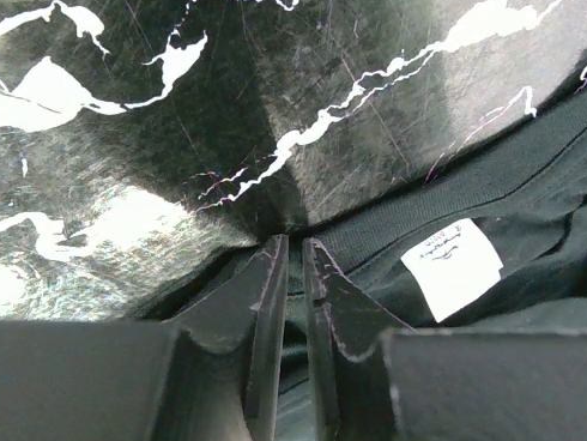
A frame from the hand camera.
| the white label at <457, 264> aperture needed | 31 mm |
